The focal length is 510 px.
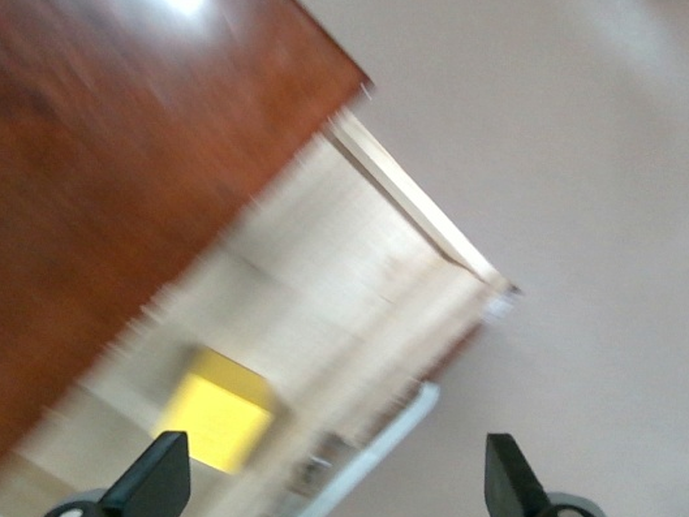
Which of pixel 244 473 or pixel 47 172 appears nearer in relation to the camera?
pixel 47 172

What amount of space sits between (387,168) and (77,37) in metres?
0.163

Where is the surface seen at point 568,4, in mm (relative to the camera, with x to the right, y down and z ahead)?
(206, -234, 456)

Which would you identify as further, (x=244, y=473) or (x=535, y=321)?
(x=535, y=321)

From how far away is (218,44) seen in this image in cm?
23.6

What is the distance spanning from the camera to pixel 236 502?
0.335 m

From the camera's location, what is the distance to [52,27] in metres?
0.229

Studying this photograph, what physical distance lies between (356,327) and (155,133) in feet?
0.618

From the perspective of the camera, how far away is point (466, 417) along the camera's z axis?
1.674 feet

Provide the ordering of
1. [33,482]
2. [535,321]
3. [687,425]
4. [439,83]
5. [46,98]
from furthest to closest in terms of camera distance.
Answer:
[687,425]
[535,321]
[439,83]
[33,482]
[46,98]

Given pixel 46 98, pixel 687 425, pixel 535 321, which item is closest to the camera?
pixel 46 98

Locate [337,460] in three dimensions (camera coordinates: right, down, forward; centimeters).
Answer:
(-0.4, 12.9, 31.9)

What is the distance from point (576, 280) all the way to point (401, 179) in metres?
0.295

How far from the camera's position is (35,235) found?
0.792 feet

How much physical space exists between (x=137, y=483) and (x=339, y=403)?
0.217 metres

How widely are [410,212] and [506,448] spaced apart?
0.731 feet

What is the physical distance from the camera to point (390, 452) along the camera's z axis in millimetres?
508

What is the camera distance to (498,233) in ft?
1.586

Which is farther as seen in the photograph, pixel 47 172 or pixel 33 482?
pixel 33 482

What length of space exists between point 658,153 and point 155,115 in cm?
47.4

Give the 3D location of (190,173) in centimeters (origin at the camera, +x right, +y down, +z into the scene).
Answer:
(-7.3, -4.0, 24.3)

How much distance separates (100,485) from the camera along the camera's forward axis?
355mm

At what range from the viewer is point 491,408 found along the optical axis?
1.679ft
